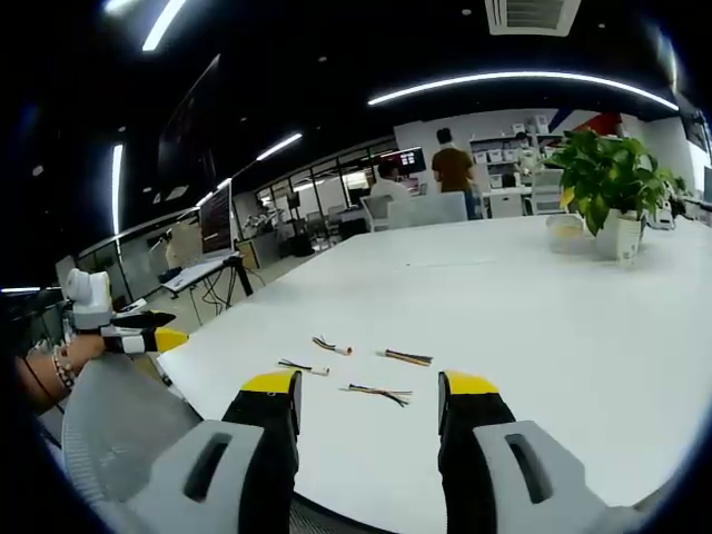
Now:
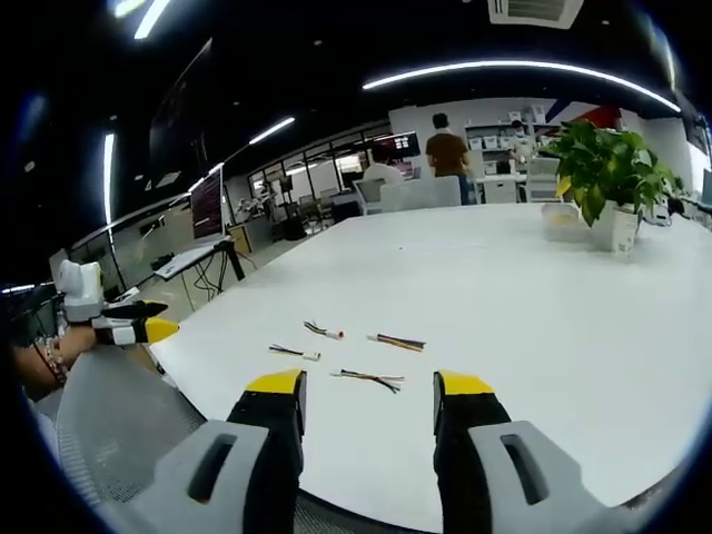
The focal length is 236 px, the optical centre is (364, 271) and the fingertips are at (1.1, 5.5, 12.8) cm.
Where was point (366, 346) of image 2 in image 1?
[374, 362]
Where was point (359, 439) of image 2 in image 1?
[367, 452]
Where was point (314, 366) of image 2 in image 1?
[322, 380]
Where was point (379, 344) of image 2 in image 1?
[388, 360]
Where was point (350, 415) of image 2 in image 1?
[358, 428]
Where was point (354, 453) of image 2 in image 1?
[361, 464]
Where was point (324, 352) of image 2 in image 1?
[333, 367]
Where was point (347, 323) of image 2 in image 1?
[356, 339]
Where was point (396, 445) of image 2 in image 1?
[403, 457]
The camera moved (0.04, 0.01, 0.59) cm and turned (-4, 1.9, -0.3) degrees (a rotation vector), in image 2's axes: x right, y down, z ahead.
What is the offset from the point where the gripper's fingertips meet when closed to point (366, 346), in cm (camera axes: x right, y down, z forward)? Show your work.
In image 1: (374, 362)
Lens distortion: small
With the camera's turn undone = (374, 362) rotated by (4, -1.9, 0.3) degrees = (366, 344)
Shift in y = 344 − 346 = -2 px, too small to triangulate
Depth by eye ≈ 31.0 cm
Right of the camera ≈ 0.3 cm
Down from the camera ≈ 10.3 cm
From the fingertips = (right, down, depth) − fingertips = (0.3, 10.3, 31.0) − (1.1, 5.5, 12.8) = (-0.8, 4.8, 18.2) cm
Would closing now pinch that exact spot? no
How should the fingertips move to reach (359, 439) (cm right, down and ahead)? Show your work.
In image 1: (367, 452)
Lens distortion: too large to triangulate
Depth by eye ≈ 18.0 cm
Right of the camera ≈ -0.5 cm
Down from the camera ≈ 15.8 cm
From the fingertips = (right, down, depth) − fingertips = (-0.5, 15.8, 18.0) − (1.1, 5.5, 12.8) = (-1.6, 10.3, 5.2) cm
Would closing now pinch that exact spot? no
